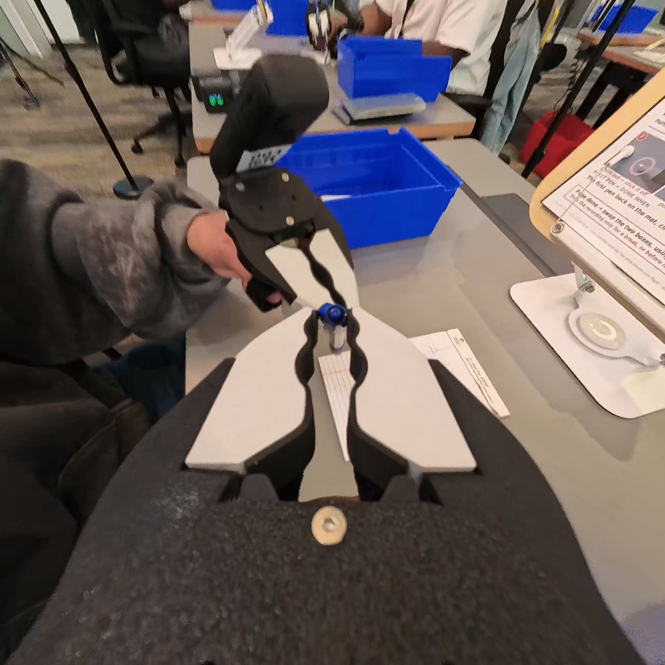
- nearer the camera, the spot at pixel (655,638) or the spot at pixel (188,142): The spot at pixel (655,638).
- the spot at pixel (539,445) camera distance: 315 mm.
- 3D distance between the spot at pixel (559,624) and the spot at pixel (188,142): 2788 mm.
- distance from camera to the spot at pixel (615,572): 253 mm.
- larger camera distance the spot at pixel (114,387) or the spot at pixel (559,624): The spot at pixel (114,387).
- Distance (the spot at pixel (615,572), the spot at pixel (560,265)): 439 mm.
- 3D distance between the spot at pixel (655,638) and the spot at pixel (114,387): 664 mm.
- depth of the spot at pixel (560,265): 494 mm.
